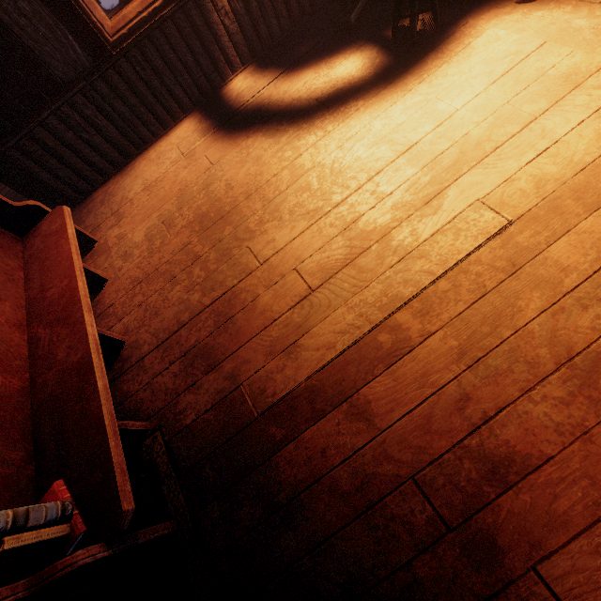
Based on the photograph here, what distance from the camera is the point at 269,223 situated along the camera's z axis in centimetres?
255

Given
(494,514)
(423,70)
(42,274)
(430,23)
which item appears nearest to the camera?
(494,514)

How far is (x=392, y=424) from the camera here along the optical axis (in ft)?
5.37

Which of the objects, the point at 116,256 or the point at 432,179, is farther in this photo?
the point at 116,256

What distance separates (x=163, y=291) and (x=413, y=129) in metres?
2.50

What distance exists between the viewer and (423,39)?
2.80 meters

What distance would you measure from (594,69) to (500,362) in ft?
7.23

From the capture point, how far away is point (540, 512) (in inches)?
51.6

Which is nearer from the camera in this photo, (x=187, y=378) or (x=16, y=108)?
(x=187, y=378)

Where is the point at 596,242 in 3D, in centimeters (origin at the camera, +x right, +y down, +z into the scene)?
(163, -32, 165)

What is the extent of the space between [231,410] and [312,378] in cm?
59

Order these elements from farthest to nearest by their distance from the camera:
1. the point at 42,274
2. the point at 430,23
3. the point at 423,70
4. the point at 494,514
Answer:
1. the point at 430,23
2. the point at 423,70
3. the point at 42,274
4. the point at 494,514

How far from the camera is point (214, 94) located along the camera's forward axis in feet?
12.3

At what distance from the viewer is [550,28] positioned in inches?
92.4

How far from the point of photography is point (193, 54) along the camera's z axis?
338 centimetres

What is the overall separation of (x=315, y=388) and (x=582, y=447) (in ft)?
4.20

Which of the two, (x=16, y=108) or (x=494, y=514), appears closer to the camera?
(x=494, y=514)

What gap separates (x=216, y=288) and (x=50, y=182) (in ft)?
9.11

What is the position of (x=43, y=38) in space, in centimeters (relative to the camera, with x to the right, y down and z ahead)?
(-237, -241, 277)

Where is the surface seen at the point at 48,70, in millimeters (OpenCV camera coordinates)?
(-2450, -2231, 2920)

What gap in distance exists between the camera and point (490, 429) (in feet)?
4.85

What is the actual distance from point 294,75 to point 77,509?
4.08 meters

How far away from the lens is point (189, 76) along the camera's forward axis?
3.49m
